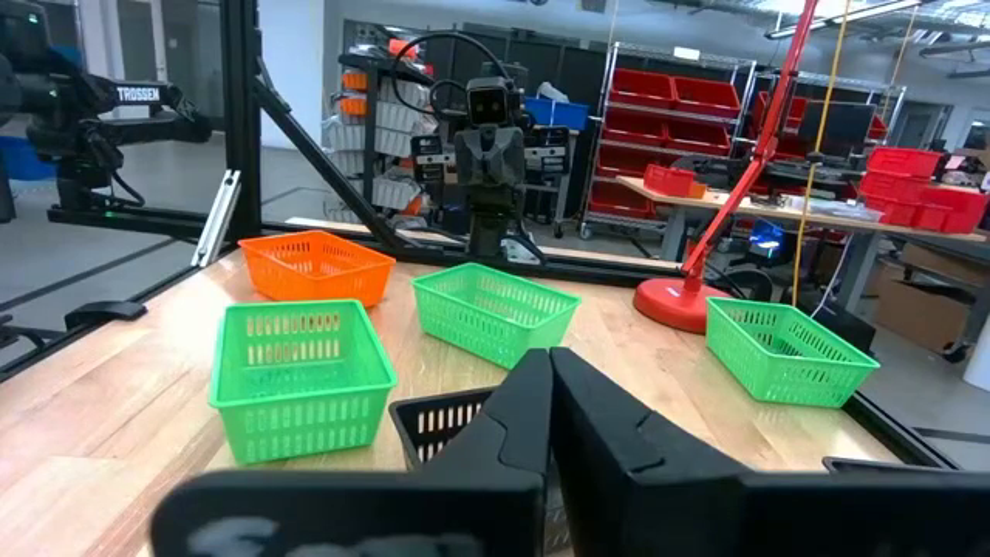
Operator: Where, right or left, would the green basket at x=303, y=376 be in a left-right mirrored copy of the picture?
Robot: right
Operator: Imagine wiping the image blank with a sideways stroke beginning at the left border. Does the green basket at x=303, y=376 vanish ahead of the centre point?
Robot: yes
